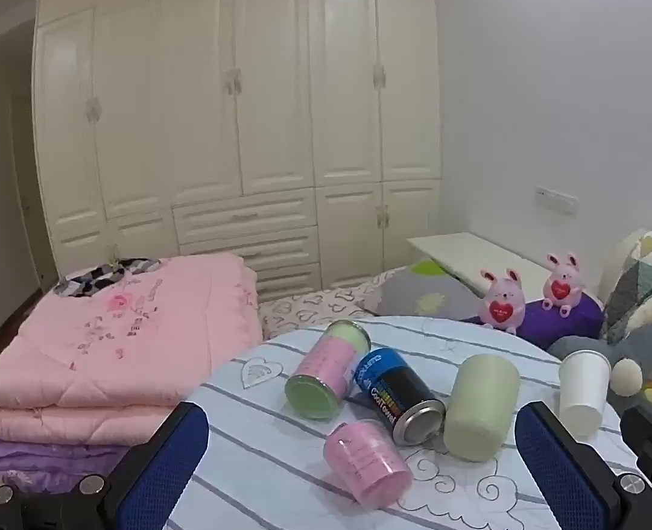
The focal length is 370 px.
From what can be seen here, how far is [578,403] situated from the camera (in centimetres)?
30.7

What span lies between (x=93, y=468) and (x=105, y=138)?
1.62 meters

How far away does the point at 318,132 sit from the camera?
193.9 cm

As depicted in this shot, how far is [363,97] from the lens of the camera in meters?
1.93

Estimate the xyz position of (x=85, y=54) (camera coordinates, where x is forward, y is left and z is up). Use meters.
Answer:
(1.468, 1.331, 1.171)

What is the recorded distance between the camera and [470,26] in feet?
5.14

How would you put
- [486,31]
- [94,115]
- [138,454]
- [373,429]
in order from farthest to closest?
[94,115] > [486,31] > [373,429] > [138,454]

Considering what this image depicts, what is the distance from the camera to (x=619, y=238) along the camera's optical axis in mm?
995

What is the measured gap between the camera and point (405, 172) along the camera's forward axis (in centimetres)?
211.9

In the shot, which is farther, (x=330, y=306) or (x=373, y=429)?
(x=330, y=306)

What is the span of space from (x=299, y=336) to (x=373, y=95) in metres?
1.75

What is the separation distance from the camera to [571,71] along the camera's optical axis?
1.05m

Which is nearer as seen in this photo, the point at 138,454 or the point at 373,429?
the point at 138,454

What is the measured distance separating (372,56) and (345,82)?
0.23m

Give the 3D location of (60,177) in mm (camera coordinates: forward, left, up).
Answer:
(1646, 1484, 517)

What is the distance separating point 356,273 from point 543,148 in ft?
4.25

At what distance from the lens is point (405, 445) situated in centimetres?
35.1

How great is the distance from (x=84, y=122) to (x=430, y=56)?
198.4 centimetres

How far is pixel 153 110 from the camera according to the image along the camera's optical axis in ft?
5.54

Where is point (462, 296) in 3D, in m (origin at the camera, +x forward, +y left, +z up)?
(1.263, -0.487, -0.110)

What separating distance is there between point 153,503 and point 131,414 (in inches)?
33.86

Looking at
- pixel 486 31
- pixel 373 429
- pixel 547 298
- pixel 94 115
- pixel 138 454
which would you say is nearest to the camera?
pixel 138 454

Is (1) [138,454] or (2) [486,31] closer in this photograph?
(1) [138,454]
